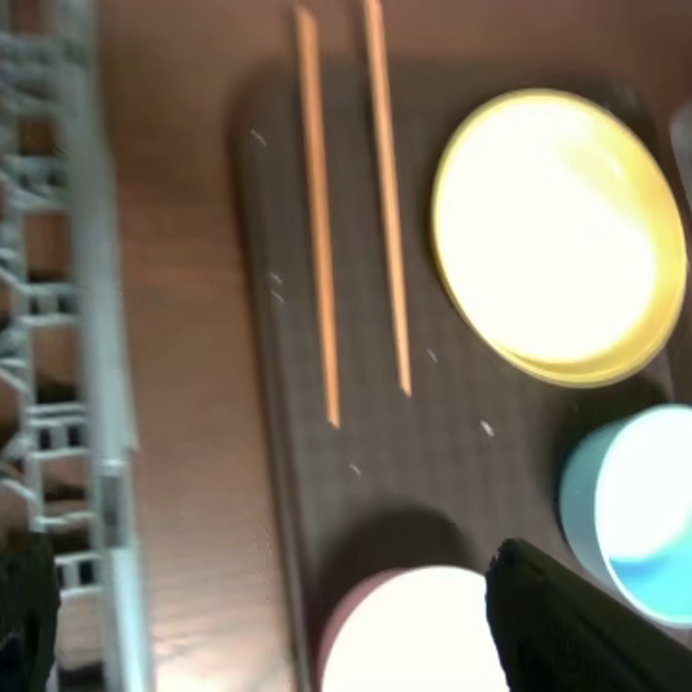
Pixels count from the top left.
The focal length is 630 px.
Q: If this image were displayed normally, would the light blue bowl at (662,496) show up on the right or left half?
A: right
Q: In photo terms, if a rope tied to the yellow plate at (560,237) is pulled rightwards, does the yellow plate at (560,237) move toward the centre or away from the centre?
A: away from the centre
